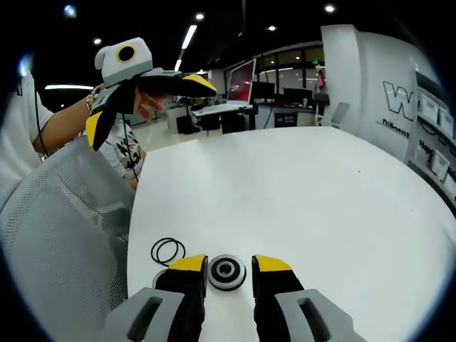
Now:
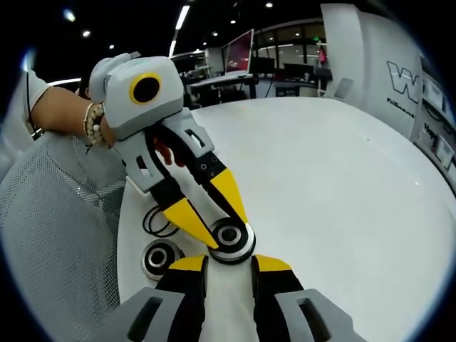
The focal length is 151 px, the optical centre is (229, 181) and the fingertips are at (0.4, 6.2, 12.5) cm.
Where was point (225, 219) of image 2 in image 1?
[222, 256]
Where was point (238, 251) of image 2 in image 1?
[232, 281]
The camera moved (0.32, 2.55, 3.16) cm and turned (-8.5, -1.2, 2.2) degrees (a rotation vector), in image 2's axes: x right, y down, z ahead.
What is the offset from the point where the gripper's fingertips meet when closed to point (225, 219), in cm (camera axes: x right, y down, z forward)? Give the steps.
Match in image 1: (222, 256)
Lens distortion: too large to triangulate
Depth ≈ 13.4 cm
Right of the camera = (x − centre x) × depth ÷ focal length = (225 − 229) × 13.4 ÷ 151 = -0.4 cm
Down from the camera = (y − centre y) × depth ÷ focal length = (219 − 181) × 13.4 ÷ 151 = 3.4 cm
From the fingertips = (right, down, depth) − fingertips = (-0.4, 3.4, 13.4) − (0.4, 6.2, 12.5) = (-0.8, -2.8, 0.9) cm
If I closed now, would that point be between the fingertips? no
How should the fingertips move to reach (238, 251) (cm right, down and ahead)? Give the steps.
Match in image 1: (232, 281)
Lens distortion: too large to triangulate
Depth ≈ 11.0 cm
Right of the camera ≈ 0.7 cm
Down from the camera ≈ 5.6 cm
From the fingertips = (right, down, depth) − fingertips = (0.7, 5.6, 11.0) − (0.4, 6.2, 12.5) = (0.3, -0.6, -1.5) cm
If I closed now, would that point be between the fingertips? yes
